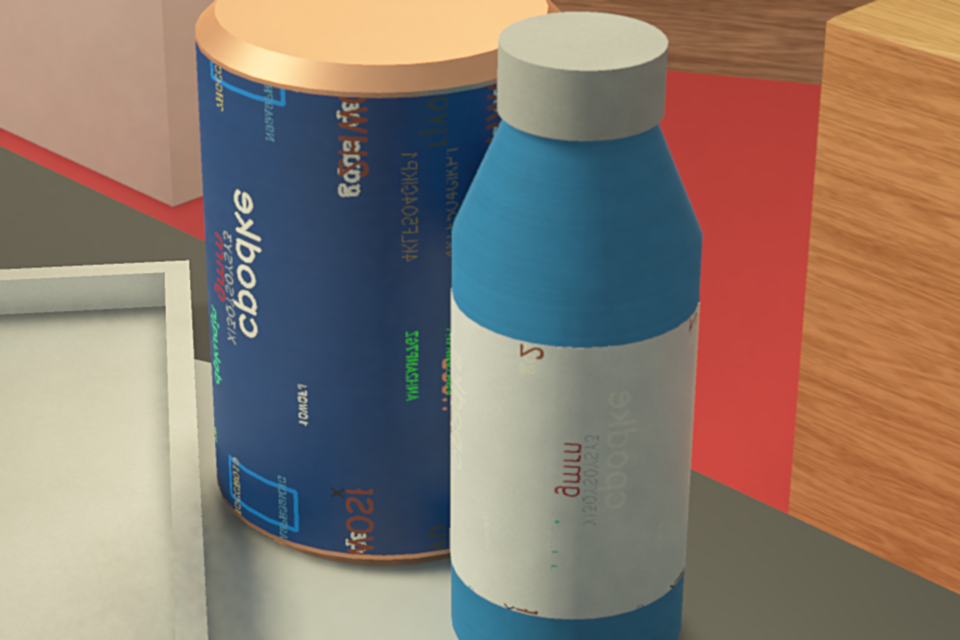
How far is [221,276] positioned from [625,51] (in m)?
0.106

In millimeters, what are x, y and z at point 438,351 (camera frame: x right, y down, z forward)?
(-8, 6, 464)

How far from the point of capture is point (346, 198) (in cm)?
44.8

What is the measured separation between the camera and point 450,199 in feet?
1.477

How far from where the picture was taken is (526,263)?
1.364ft

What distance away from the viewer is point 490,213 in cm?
42.1

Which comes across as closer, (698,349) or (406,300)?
(406,300)

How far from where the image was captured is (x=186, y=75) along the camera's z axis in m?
2.692

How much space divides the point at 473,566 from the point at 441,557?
3.8cm

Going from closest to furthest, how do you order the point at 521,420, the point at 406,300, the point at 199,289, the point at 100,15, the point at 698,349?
the point at 521,420 → the point at 406,300 → the point at 199,289 → the point at 698,349 → the point at 100,15

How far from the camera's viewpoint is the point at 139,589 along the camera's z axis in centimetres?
47.5

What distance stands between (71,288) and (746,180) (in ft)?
7.529

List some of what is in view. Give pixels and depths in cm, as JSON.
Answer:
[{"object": "bottle", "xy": [574, 345], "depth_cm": 41.9}]

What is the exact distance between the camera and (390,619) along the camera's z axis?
1.546 feet

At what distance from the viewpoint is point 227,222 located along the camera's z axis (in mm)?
466

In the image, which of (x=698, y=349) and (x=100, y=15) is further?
(x=100, y=15)

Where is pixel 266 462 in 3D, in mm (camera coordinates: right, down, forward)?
(-44, 29, 483)

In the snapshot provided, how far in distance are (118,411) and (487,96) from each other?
0.142 metres
